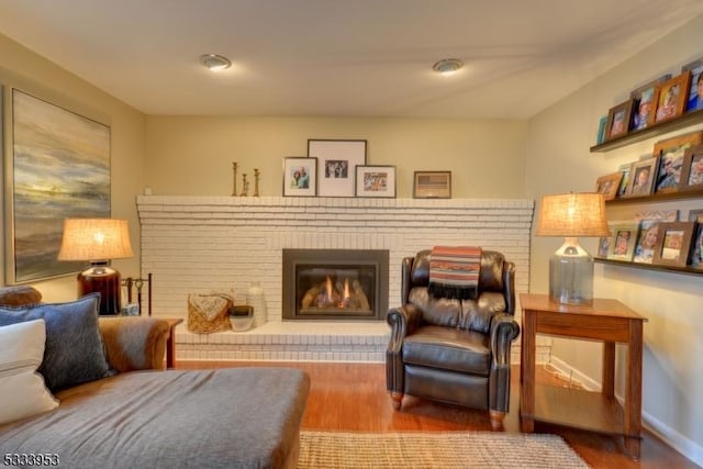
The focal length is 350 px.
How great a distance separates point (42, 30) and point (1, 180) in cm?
89

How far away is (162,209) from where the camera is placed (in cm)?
332

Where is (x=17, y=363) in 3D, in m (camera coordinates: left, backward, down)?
(1.26, -1.30, 0.48)

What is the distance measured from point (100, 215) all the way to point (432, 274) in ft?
8.76

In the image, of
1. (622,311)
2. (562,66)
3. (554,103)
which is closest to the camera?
(622,311)

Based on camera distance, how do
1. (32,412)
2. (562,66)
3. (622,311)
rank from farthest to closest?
(562,66)
(622,311)
(32,412)

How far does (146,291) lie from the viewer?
3.40 metres

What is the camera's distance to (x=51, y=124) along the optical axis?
231cm

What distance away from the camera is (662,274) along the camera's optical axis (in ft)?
6.45

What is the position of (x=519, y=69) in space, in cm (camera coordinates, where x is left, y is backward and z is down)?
(-115, -238, -113)

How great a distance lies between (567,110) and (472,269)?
1.57 metres

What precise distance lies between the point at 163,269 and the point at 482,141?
3.39 meters

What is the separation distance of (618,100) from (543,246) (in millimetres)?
1308

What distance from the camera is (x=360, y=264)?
11.3ft

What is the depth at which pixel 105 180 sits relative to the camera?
2.85m

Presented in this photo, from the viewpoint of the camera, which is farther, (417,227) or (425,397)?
(417,227)

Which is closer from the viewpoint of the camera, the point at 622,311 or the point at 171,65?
the point at 622,311

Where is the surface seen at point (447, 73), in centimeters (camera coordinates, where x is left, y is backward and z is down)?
(-67, -242, -113)

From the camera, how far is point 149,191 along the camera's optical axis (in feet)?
11.3

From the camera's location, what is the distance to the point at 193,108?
3217mm

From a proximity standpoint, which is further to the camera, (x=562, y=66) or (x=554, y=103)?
(x=554, y=103)

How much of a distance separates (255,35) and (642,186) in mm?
2410

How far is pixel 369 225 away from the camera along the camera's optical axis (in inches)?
133
